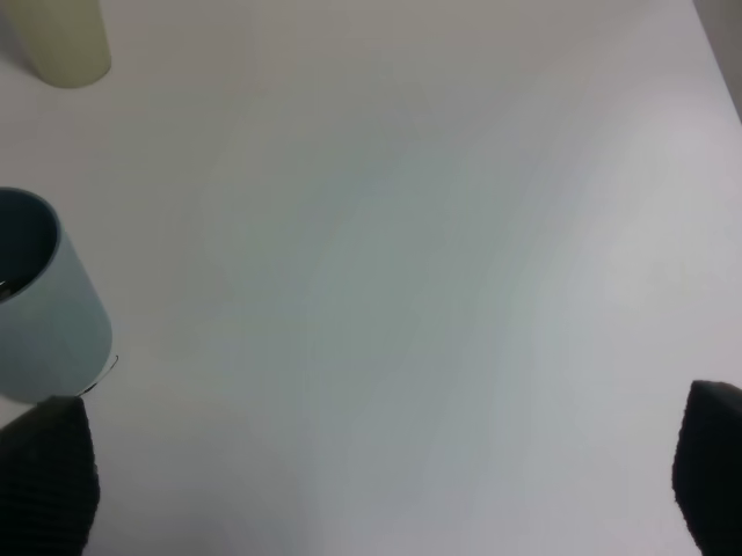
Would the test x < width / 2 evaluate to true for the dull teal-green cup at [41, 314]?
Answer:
Yes
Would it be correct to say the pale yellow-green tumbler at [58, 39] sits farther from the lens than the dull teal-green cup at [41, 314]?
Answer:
Yes
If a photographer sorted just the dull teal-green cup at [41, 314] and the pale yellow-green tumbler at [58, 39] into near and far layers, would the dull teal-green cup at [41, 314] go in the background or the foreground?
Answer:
The foreground
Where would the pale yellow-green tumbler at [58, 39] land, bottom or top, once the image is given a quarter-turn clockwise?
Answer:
Top
